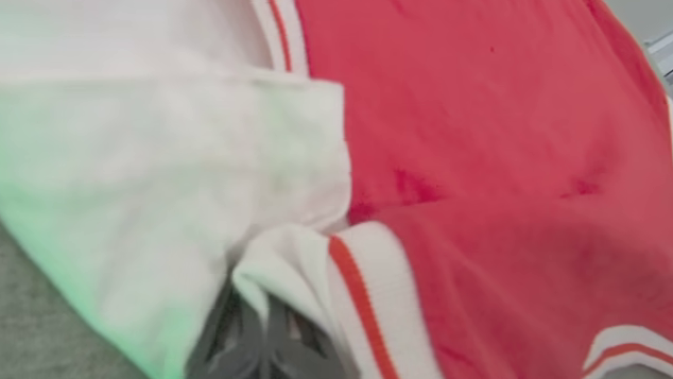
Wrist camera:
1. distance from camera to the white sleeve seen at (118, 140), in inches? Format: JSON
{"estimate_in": 3.1}
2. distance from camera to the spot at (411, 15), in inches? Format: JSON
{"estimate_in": 6.4}
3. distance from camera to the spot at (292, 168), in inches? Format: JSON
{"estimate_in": 4.0}
